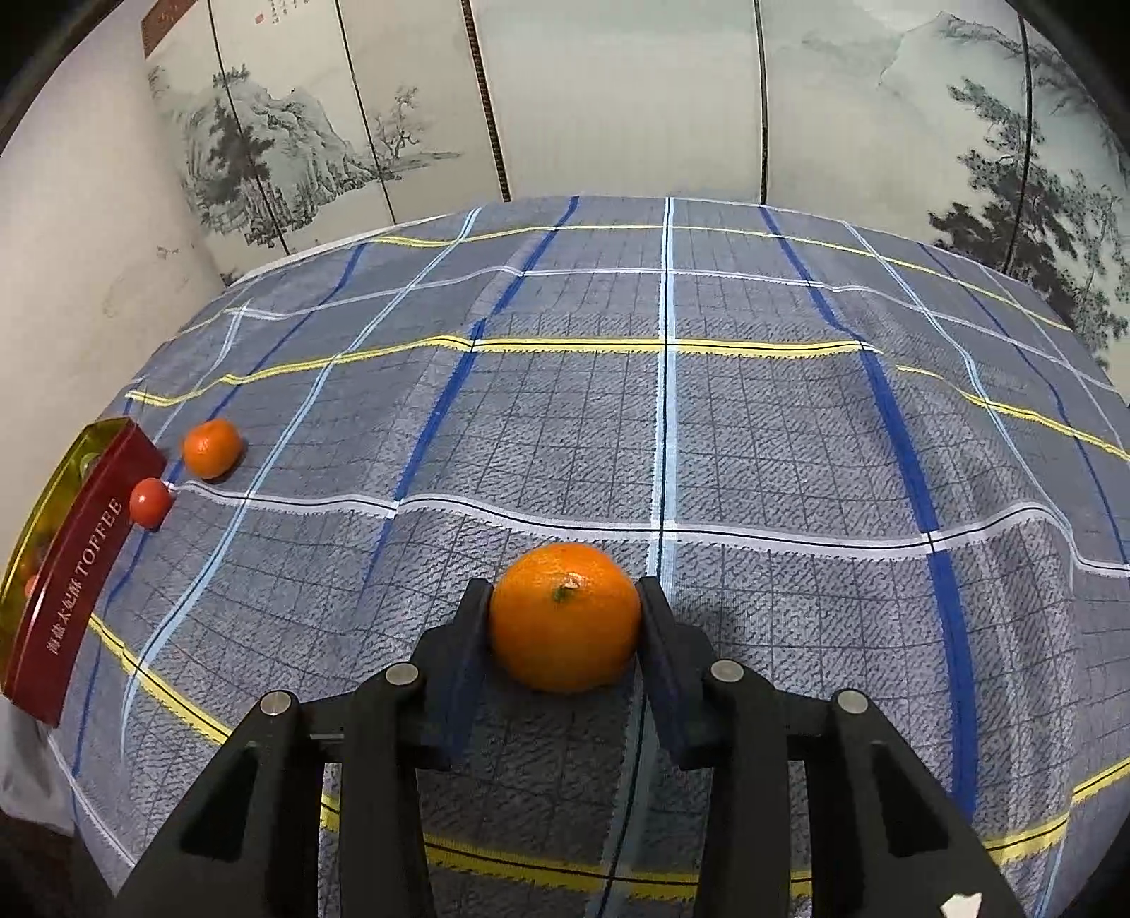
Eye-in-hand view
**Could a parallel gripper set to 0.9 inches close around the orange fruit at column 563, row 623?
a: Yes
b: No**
b

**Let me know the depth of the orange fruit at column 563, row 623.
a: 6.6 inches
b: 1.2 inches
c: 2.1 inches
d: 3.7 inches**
d

